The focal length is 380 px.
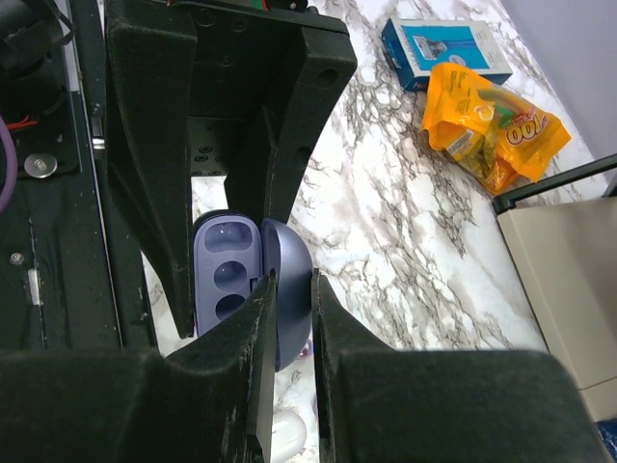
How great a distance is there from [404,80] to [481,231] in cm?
24.9

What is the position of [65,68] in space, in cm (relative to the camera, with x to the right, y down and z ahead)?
(-29.4, -19.6, 44.7)

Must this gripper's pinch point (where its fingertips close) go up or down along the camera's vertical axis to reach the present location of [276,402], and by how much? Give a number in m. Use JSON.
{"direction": "down", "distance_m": 0.148}

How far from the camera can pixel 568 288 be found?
1.581 feet

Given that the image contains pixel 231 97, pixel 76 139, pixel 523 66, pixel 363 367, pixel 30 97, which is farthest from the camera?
pixel 523 66

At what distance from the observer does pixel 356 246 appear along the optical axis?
0.458 meters

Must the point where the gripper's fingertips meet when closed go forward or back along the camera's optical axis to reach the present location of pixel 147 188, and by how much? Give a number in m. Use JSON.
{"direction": "back", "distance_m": 0.022}

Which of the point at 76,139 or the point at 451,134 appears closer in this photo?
the point at 76,139

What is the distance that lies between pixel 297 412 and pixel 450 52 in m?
0.556

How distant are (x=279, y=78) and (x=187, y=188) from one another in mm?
51

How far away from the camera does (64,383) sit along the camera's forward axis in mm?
32

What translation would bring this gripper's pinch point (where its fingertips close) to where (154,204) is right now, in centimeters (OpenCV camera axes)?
(-4.8, -2.9, -1.9)

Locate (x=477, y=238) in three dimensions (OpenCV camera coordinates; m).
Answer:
(0.224, 0.007, 0.507)

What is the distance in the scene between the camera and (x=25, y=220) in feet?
1.223

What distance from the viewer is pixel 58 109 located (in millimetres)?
421

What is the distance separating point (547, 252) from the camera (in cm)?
49.4

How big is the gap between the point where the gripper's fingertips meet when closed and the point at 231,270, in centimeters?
2.7

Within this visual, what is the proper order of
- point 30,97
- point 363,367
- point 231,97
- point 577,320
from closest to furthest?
point 363,367 < point 231,97 < point 30,97 < point 577,320

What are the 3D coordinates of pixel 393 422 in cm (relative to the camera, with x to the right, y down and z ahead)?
(0.7, 1.5, 3.0)

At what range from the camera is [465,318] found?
1.506 ft

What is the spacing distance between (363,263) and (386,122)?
219mm

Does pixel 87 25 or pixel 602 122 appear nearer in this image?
pixel 87 25

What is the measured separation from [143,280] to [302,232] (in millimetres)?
179

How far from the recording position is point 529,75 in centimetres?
66.3

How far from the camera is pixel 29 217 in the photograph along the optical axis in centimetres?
37.5

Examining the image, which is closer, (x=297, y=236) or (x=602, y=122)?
(x=297, y=236)

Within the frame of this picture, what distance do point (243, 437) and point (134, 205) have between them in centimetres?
10.7
